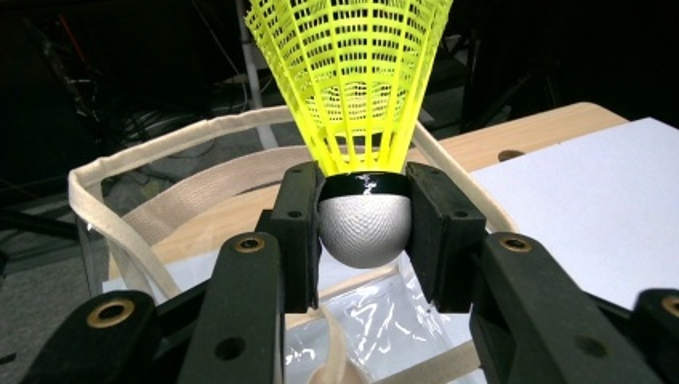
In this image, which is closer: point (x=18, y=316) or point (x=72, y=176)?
point (x=72, y=176)
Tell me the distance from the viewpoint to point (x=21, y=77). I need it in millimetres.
1125
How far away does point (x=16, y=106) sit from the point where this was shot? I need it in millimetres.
1153
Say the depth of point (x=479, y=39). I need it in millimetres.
1230
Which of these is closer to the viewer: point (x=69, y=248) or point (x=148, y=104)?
point (x=69, y=248)
